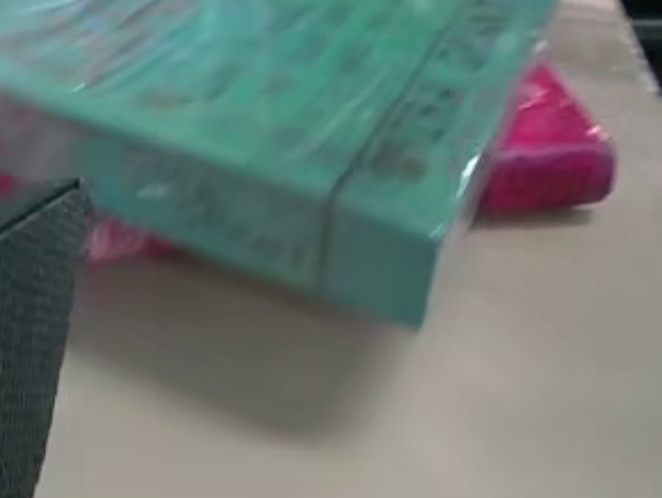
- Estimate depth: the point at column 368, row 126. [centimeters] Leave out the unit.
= 23.4
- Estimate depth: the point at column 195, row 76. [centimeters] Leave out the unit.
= 24.4
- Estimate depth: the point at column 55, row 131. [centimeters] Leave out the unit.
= 23.1
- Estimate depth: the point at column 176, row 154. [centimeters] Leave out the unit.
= 22.0
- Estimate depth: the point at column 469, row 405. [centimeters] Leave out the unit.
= 24.2
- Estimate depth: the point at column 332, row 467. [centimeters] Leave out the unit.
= 22.2
